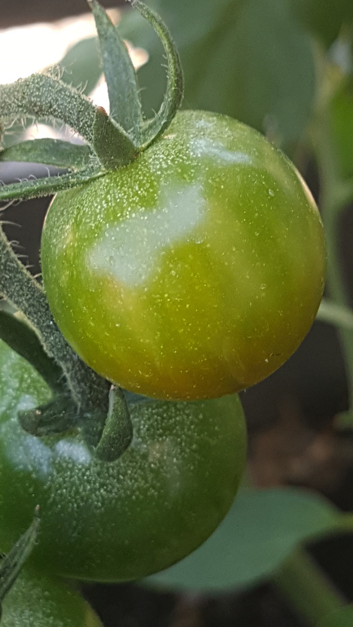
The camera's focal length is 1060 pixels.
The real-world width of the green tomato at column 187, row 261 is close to 2.6 cm.
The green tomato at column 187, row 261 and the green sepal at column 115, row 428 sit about 2.1 cm from each other.
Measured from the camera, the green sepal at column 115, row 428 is 10.9 cm away.
